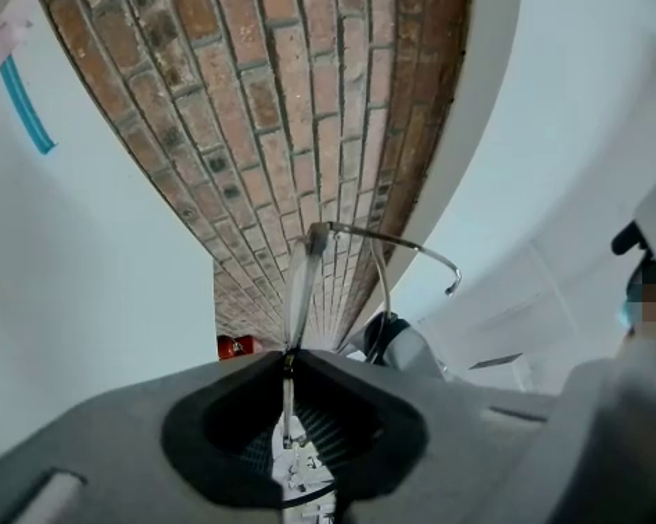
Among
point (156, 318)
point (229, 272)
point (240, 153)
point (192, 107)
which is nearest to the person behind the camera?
point (192, 107)

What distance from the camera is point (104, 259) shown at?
0.19 metres

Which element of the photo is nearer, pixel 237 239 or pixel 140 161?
pixel 140 161

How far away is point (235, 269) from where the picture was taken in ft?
2.30

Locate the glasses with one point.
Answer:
[307,272]

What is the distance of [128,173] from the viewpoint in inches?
9.70

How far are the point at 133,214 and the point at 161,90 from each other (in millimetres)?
215

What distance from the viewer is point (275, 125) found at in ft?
1.12

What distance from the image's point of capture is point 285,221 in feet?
1.92

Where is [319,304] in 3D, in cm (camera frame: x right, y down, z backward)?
(-5.1, 27.8, -135.8)

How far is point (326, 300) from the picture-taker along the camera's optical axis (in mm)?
1326

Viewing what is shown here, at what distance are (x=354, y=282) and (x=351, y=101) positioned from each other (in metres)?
0.98

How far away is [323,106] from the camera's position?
0.34m

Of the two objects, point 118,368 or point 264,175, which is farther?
point 264,175

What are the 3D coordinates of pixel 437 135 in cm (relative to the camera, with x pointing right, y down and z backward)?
(31.1, -33.9, -49.8)

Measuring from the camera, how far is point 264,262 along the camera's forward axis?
733 mm

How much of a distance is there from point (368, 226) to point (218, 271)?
22.51 inches

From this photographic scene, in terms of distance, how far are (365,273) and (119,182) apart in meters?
1.11
